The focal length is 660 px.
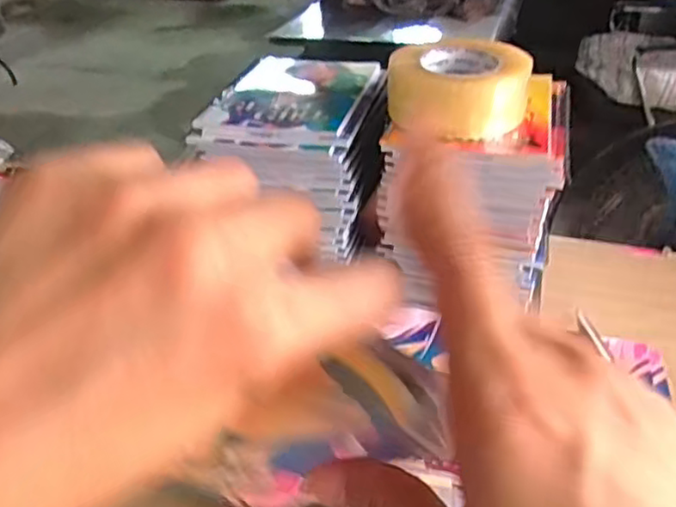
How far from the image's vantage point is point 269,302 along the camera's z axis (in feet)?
0.476

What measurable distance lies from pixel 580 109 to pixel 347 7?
1.013 metres

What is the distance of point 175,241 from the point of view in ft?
0.451

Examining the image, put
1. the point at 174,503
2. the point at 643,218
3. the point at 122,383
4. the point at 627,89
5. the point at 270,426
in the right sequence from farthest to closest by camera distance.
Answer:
1. the point at 627,89
2. the point at 643,218
3. the point at 174,503
4. the point at 270,426
5. the point at 122,383

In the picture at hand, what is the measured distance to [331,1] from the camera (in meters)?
2.799

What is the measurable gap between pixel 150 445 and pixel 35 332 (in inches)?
1.35

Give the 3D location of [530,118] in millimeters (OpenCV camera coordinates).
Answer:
(185, -130, 638)

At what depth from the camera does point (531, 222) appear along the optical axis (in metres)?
0.613

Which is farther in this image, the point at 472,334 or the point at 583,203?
the point at 583,203

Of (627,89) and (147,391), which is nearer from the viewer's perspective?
(147,391)

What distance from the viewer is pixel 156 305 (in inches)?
5.38

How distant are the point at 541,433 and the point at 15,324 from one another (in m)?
0.113

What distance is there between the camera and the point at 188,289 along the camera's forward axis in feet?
0.452

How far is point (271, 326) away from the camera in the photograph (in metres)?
0.143

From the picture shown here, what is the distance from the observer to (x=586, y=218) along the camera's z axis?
1.235 meters

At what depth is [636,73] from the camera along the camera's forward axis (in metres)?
2.303

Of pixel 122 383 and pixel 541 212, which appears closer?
pixel 122 383

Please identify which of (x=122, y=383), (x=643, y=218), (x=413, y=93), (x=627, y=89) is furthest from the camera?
(x=627, y=89)

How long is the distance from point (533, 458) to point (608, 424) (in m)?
0.021

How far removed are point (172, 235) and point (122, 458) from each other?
0.050m

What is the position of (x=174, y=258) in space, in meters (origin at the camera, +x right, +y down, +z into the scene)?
(-0.034, 0.001, 0.137)

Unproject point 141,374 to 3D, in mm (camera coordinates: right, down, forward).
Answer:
(-41, 25, 138)

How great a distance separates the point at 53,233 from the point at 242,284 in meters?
0.041
